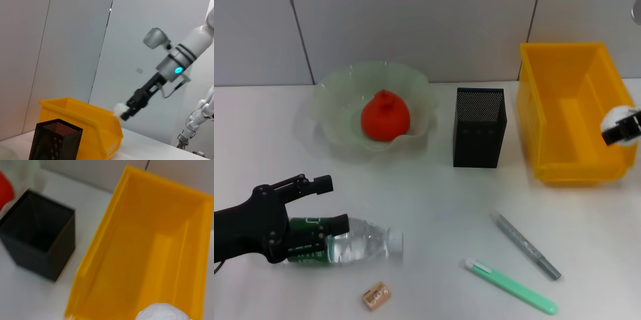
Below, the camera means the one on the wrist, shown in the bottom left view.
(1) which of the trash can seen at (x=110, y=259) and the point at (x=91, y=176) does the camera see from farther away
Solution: the point at (x=91, y=176)
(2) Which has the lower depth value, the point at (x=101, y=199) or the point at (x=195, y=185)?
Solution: the point at (x=195, y=185)
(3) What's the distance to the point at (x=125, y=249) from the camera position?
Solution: about 37.4 cm
